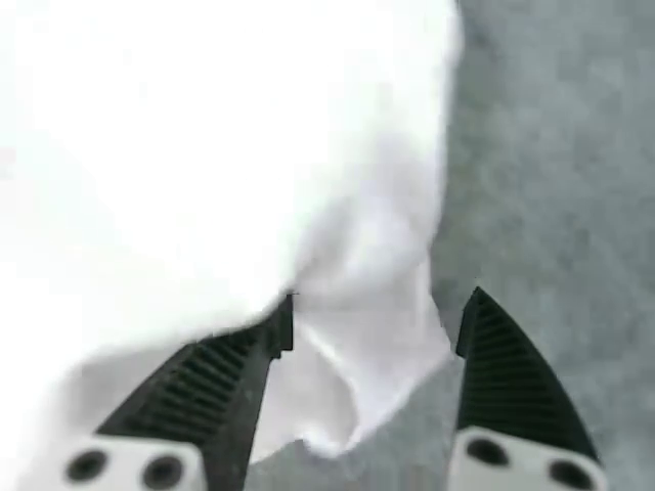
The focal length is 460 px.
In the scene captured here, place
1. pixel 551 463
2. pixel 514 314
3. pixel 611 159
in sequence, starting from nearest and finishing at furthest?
pixel 551 463 → pixel 611 159 → pixel 514 314

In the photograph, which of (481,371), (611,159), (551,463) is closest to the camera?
(551,463)

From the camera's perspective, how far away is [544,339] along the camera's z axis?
16.2 cm

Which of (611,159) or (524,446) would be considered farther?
(611,159)

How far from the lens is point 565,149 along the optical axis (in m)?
0.124

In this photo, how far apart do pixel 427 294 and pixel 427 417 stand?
2.91 inches

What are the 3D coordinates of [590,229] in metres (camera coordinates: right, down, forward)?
(0.078, -0.003, 0.136)

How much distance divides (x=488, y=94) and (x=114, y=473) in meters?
0.114

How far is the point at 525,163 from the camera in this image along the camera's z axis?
127 mm

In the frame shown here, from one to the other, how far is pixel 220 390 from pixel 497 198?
3.62 inches

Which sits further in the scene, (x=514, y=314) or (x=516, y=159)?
(x=514, y=314)

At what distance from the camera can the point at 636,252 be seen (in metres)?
0.138

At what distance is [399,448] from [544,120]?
0.507ft

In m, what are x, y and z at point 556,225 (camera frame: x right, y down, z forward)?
(0.069, -0.004, 0.137)

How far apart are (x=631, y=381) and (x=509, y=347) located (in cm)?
10.2

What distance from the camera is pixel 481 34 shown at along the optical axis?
11.1 centimetres

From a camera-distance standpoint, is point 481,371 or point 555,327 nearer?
point 481,371

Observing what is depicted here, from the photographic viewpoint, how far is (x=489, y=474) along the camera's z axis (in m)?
0.071

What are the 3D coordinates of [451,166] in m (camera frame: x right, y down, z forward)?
(0.036, -0.020, 0.129)

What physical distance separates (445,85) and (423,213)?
35 mm

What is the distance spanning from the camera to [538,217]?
136 mm

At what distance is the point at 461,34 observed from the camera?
0.366ft

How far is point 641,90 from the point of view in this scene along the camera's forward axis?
0.113 m
